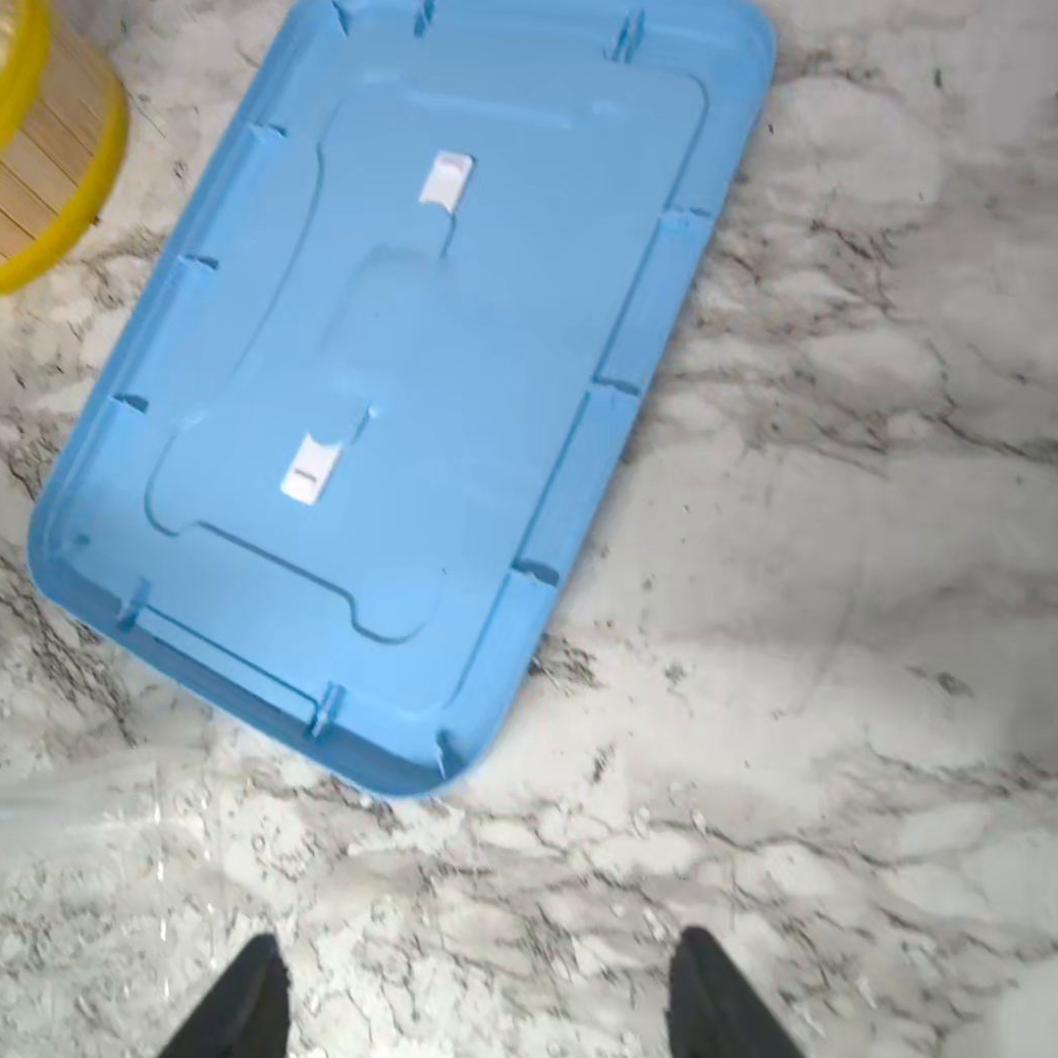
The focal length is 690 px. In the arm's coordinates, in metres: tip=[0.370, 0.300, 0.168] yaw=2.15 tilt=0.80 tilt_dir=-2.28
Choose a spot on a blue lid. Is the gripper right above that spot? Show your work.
Blue lid: at (321, 498)
Where the gripper would land: (579, 875)
Gap right in the image ≈ -0.101 m
Gap up in the image ≈ 0.140 m
Image right, in the arm's axes = (cos(yaw), sin(yaw)) = (cos(2.15), sin(2.15)) = (-0.547, 0.837)
Image up, in the arm's axes = (-sin(yaw), cos(yaw)) = (-0.837, -0.547)
Move = gap right · image right + gap up · image up = -0.101 · (-0.547, 0.837) + 0.140 · (-0.837, -0.547) = (-0.062, -0.161) m
Target = tip + move = (0.370, 0.300) + (-0.062, -0.161) = (0.308, 0.139) m
Distance to move = √((-0.062)² + (-0.161)²) = 0.173 m
Lined up (within 0.02 m)? 0.173 ≥ 0.02, so no
